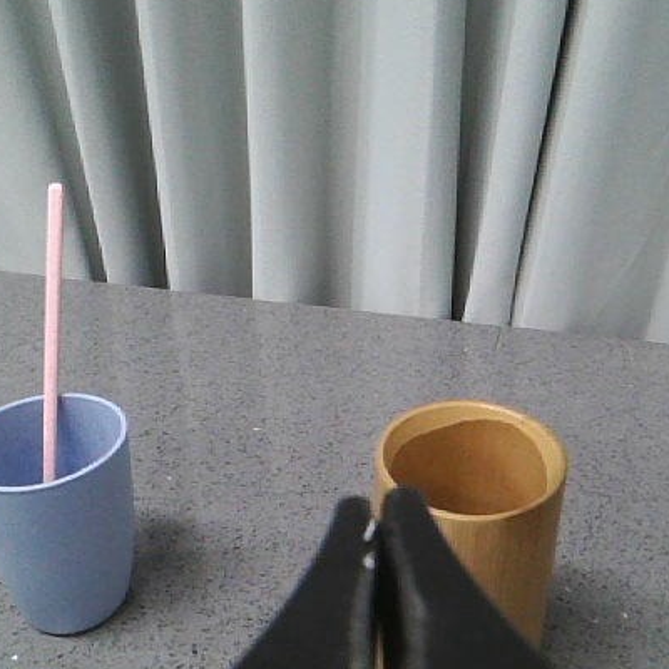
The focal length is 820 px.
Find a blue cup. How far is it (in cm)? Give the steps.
Position in the image: (57, 537)
Endpoints: (35, 396), (56, 635)
Span in pixels = √((56 − 35)² + (635 − 396)²) = 240 px
True span ≈ 12.0 cm
Depth = focal length × true span ÷ span in pixels = 820 × 12.0 ÷ 240 = 41.0 cm
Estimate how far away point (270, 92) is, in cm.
67.8
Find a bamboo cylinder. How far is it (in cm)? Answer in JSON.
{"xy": [485, 465], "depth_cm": 39.2}
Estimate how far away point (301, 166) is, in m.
0.720
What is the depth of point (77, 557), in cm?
39.0
